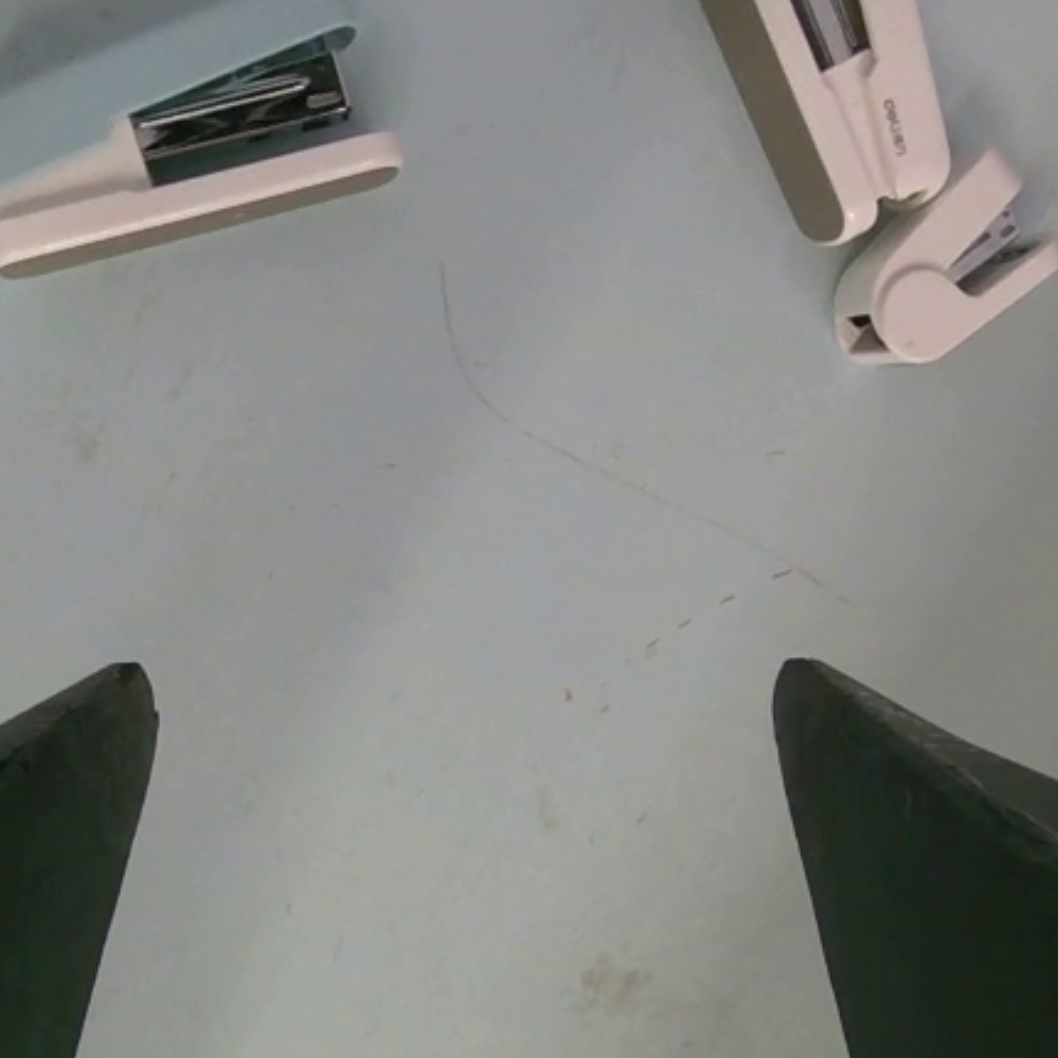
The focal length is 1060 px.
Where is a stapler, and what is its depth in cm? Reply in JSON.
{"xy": [177, 136], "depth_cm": 25.1}
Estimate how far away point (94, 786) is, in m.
0.125
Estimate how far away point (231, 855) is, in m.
0.307
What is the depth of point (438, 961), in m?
0.326
